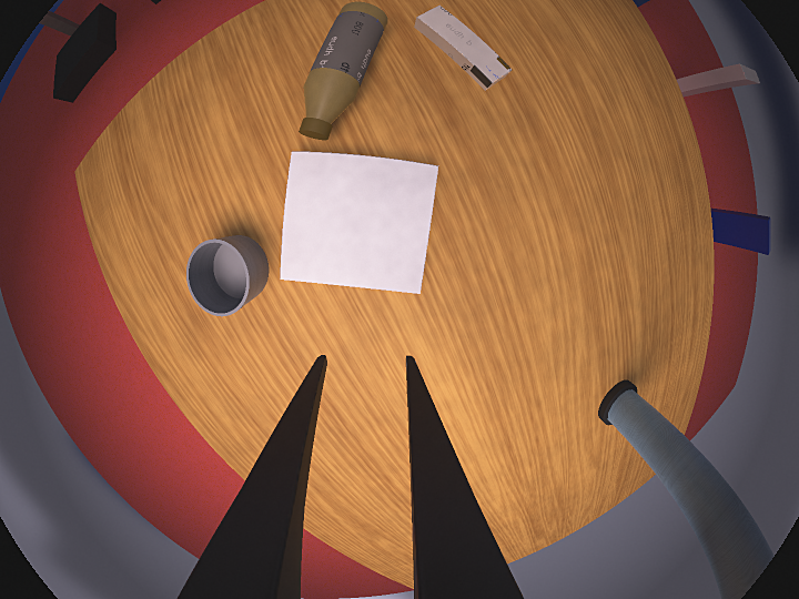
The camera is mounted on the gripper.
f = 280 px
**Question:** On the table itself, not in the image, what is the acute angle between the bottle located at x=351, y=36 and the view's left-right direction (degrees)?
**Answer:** 73°.

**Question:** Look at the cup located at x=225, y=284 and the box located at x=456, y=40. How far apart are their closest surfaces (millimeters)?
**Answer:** 299 millimeters.

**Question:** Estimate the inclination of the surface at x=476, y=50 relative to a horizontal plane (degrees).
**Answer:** 0°.

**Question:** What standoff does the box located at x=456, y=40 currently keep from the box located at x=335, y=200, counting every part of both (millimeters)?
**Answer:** 117 millimeters.

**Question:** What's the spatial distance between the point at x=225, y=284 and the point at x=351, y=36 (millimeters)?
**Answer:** 292 millimeters.

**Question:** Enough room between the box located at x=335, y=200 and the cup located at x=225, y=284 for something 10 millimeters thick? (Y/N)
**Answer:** Y.

